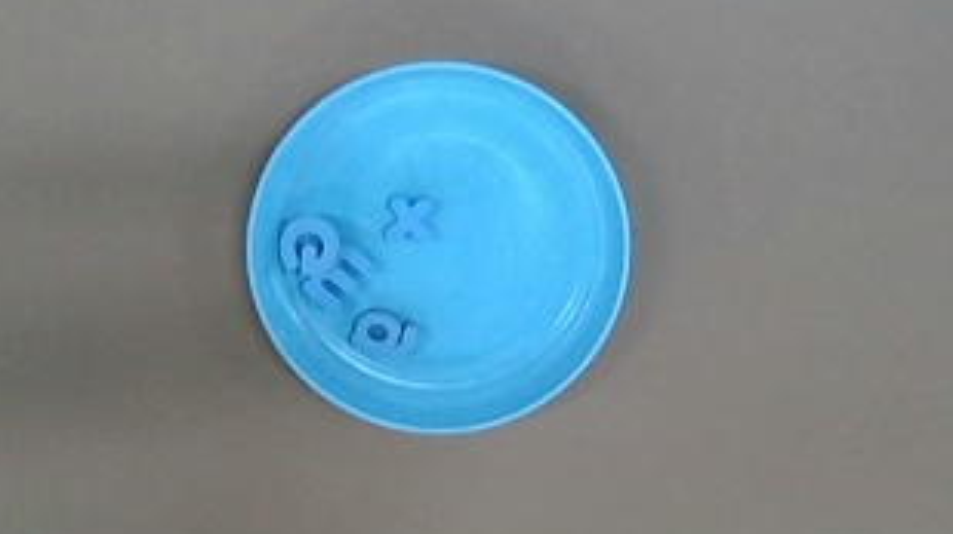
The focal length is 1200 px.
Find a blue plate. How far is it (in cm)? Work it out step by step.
Position in the image: (439, 214)
Opposite edges: (305, 114), (573, 382)
Size in pixels = √((573 − 305)² + (382 − 114)²) = 379 px
True size ≈ 19.7 cm
Distance from the camera = focal length × true size / size in pixels = 1200 × 19.7 / 379 = 62.4 cm
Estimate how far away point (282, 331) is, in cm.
62.0
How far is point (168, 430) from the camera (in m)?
0.653
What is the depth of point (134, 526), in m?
0.663
